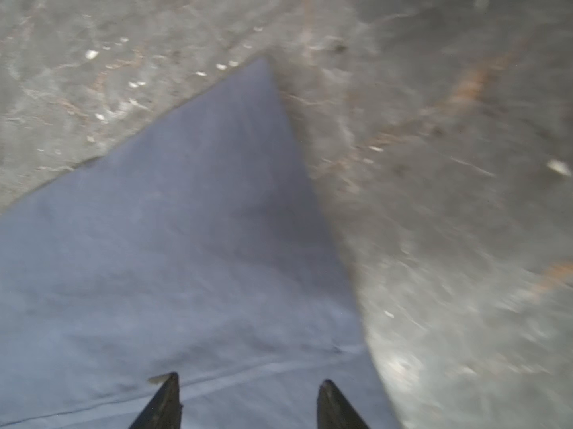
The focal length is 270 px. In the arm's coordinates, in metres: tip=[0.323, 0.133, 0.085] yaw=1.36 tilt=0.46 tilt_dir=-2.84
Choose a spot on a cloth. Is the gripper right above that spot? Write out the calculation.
Cloth: pixel (164, 264)
Spot straight below the gripper: (276, 316)
Offset right in the picture ≈ -0.074 m
Offset up in the picture ≈ 0.029 m
Picture right, in the arm's axes = (cos(yaw), sin(yaw)) = (cos(1.36), sin(1.36)) = (0.209, 0.978)
Picture up, in the arm's axes = (-sin(yaw), cos(yaw)) = (-0.978, 0.209)
Move = offset right * picture right + offset up * picture up = -0.074 * (0.209, 0.978) + 0.029 * (-0.978, 0.209) = (-0.044, -0.066) m
New position = tip + move = (0.323, 0.133) + (-0.044, -0.066) = (0.279, 0.067) m
Distance to move = sqrt((-0.044)^2 + (-0.066)^2) = 0.079 m
Lined up (within 0.02 m)? 0.079 >= 0.02, so no
